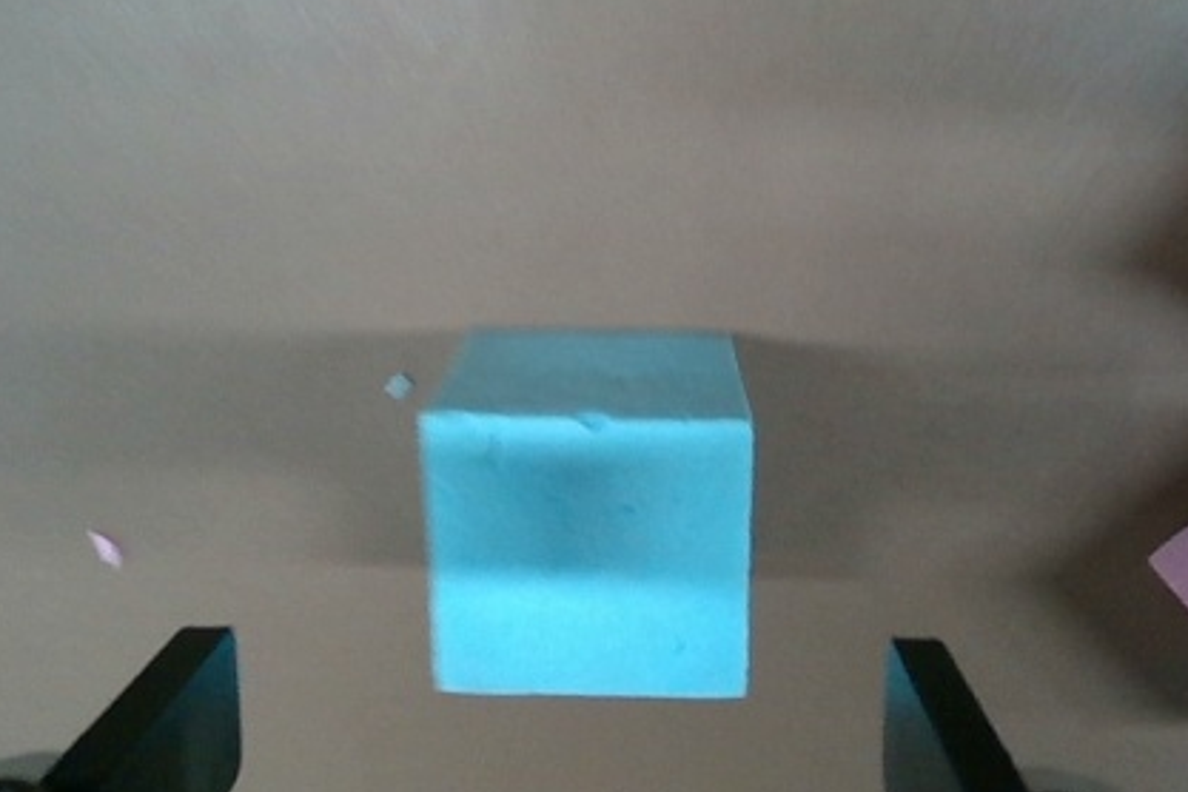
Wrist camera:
Tell me how far into the scene the light blue block sits, measured from the camera. Use mm. A rough figure will do. -> 207
The light blue block — how wide is it in reality in mm? A rough figure will do. -> 61
